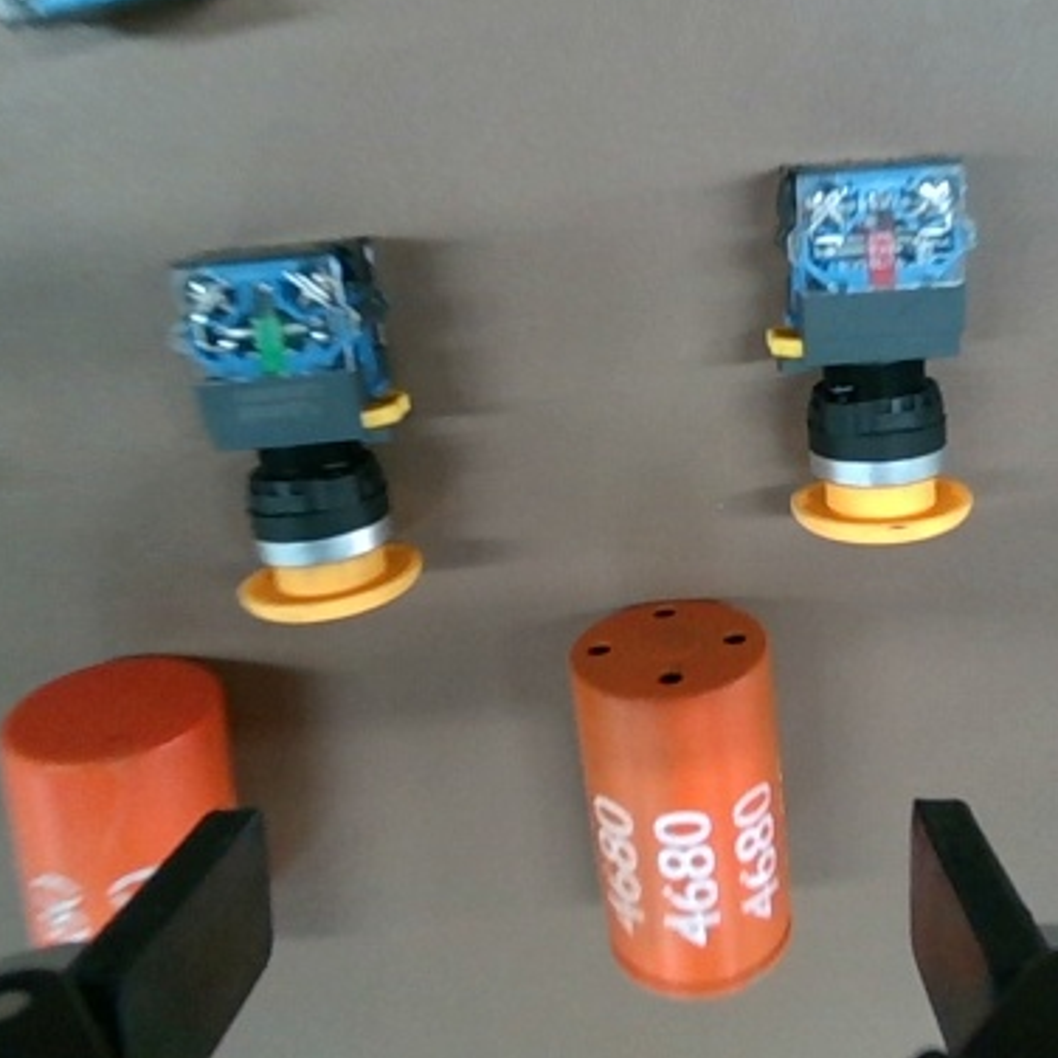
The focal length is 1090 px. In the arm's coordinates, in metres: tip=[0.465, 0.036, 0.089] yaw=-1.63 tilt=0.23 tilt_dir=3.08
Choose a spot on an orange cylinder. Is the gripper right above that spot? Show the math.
Orange cylinder: pixel (671, 679)
Where the gripper would land: (620, 543)
Error right in the picture: about 0.011 m
Error up in the picture: about -0.018 m
Picture right, in the arm's axes = (cos(yaw), sin(yaw)) = (cos(-1.63), sin(-1.63)) = (-0.059, -0.998)
Picture up, in the arm's axes = (-sin(yaw), cos(yaw)) = (0.998, -0.059)
Move = error right * picture right + error up * picture up = 0.011 * (-0.059, -0.998) + (-0.018) * (0.998, -0.059) = (-0.019, -0.010) m
Target = tip + move = (0.465, 0.036) + (-0.019, -0.010) = (0.446, 0.026) m
Distance to move = sqrt((-0.019)^2 + (-0.010)^2) = 0.021 m
Lined up (within 0.02 m)? 0.021 >= 0.02, so no
